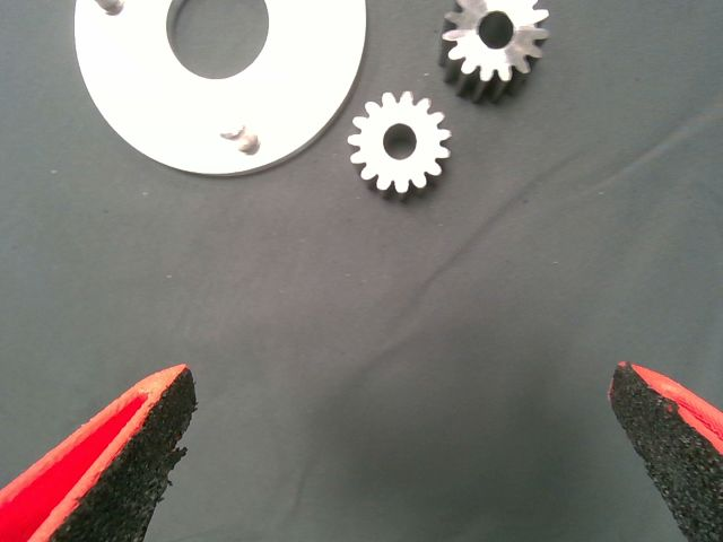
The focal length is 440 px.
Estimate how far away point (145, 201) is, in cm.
20.8
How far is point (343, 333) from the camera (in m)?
0.21
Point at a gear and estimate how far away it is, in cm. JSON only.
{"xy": [402, 121], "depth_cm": 18.3}
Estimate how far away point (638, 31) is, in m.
0.19
